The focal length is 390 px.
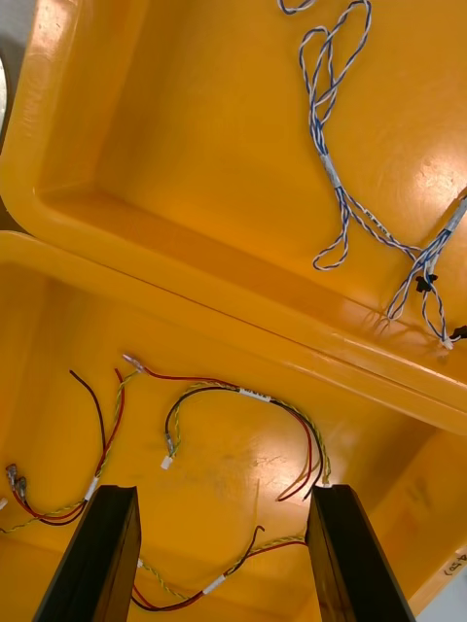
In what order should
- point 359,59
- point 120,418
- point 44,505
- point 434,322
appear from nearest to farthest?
point 359,59
point 434,322
point 120,418
point 44,505

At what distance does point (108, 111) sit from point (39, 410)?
210 millimetres

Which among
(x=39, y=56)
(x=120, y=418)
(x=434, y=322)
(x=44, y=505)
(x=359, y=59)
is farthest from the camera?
(x=44, y=505)

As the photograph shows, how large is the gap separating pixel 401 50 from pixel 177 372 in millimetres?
233

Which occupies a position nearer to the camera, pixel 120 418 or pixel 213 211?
pixel 213 211

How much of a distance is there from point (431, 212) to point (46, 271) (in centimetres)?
22.1

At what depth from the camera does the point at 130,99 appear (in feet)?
0.694

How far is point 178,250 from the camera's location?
195mm

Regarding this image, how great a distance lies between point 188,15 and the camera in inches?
7.76

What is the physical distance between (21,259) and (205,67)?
0.458 feet

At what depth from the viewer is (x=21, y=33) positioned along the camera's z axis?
201 mm

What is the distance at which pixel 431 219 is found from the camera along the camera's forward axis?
0.235 metres

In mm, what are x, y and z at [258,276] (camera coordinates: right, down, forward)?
(18, -19, 214)

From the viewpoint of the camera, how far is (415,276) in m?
0.247

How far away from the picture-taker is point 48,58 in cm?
14.8

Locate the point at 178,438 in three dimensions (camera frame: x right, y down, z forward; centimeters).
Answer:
(-3.5, 9.7, 29.0)

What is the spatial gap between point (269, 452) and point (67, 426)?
0.154 metres

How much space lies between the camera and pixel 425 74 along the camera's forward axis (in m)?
0.207

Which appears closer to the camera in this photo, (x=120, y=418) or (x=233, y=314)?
(x=233, y=314)

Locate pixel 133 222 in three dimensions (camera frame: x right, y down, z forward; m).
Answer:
(-0.049, -0.047, 0.204)

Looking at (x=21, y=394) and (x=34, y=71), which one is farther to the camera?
(x=21, y=394)

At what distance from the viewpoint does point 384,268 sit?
247 millimetres

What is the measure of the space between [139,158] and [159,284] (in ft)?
0.289
